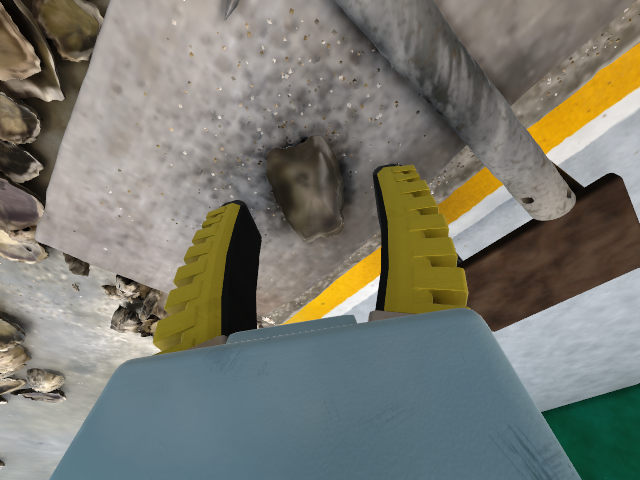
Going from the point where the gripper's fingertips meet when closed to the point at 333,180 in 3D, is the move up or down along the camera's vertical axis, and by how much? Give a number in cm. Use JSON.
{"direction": "up", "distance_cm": 2.0}

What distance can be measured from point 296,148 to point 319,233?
55mm

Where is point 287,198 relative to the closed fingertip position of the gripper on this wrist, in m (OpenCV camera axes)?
(-0.016, -0.010, 0.022)

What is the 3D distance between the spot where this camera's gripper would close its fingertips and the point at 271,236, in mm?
60

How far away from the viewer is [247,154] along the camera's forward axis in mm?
152

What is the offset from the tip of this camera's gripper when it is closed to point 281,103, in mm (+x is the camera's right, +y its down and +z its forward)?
(-16, -56, -4)

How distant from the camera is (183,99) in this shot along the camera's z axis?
0.133m

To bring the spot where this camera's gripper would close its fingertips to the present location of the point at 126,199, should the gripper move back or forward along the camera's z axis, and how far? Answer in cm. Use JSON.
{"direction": "forward", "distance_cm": 2.7}

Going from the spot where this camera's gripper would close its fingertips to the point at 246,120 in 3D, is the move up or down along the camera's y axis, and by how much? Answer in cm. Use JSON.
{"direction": "up", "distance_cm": 4.9}

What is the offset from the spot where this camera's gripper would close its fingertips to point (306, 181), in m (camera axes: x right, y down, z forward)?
(-0.004, -0.020, 0.019)

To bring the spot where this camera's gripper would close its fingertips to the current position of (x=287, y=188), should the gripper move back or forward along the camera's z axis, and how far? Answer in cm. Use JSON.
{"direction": "forward", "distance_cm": 1.9}

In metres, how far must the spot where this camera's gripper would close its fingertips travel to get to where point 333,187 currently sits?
0.026

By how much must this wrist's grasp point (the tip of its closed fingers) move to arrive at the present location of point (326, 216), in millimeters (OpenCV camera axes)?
(8, 0, 30)

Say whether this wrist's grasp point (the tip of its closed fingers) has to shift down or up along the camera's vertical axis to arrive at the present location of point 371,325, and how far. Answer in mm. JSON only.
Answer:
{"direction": "down", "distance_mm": 32}

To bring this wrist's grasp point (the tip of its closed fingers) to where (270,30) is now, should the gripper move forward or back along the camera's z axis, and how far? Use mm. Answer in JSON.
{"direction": "back", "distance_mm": 23}

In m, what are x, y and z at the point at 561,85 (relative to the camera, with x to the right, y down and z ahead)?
(0.158, -0.101, 0.168)

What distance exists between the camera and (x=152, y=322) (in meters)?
0.299

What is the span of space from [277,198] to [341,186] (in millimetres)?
40

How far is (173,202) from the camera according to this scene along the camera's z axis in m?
0.169

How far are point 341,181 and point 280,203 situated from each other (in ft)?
0.133
